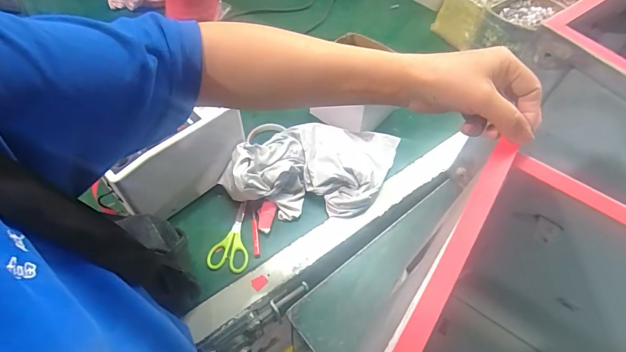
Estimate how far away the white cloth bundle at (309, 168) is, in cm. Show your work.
Edges: (230, 160), (382, 184)
Real size ~ 26.1 cm
Apparent size = sqrt((382 - 230)**2 + (184 - 160)**2) = 154 px
Focal length ~ 360 px
Depth = focal length * real size / apparent size = 360 * 26.1 / 154 = 61.0 cm
